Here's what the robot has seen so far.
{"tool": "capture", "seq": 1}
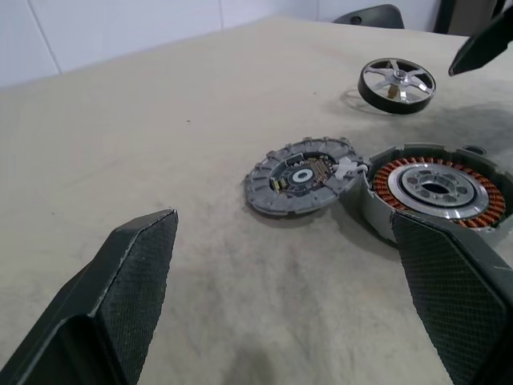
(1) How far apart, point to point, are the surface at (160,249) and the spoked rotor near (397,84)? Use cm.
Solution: It comes to 33.3 cm.
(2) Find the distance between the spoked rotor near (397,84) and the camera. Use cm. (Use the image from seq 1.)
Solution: Depth: 33.7 cm.
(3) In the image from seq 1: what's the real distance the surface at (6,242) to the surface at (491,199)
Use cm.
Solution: My estimate is 33.5 cm.
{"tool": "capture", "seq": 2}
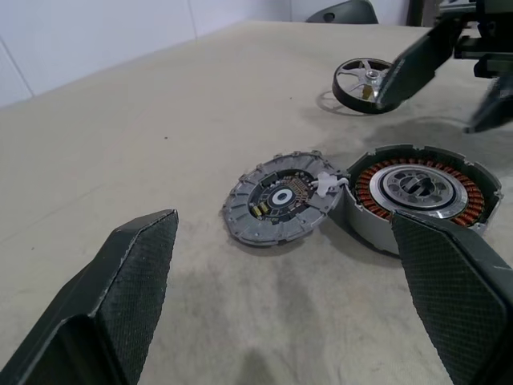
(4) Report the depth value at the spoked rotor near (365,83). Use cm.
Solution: 34.6 cm from the camera.
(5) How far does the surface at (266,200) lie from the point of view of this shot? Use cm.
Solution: That's 24.2 cm.
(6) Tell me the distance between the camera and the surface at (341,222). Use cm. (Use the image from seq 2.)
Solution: Maybe 22.3 cm.
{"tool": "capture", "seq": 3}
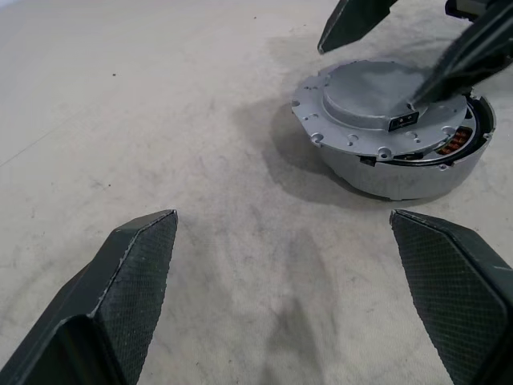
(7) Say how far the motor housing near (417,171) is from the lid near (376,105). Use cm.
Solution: They're about 4.2 cm apart.
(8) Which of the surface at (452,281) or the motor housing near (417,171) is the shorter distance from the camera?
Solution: That's the surface at (452,281).
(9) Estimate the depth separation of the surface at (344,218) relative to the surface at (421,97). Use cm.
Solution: Looks like 2.8 cm.
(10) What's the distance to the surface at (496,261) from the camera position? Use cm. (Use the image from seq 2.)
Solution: 6.6 cm from the camera.
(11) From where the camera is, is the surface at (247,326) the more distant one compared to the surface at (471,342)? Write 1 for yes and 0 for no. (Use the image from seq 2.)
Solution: 1
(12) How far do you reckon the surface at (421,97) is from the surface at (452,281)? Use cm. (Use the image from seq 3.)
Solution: Close to 10.5 cm.
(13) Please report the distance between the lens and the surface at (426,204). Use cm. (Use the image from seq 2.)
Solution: Its depth is about 19.3 cm.
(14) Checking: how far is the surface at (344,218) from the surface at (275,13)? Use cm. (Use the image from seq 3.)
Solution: Around 28.6 cm, point to point.
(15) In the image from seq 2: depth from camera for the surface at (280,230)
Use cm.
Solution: I'd say 21.1 cm.
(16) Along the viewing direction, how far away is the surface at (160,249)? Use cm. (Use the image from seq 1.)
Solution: I'd say 9.0 cm.
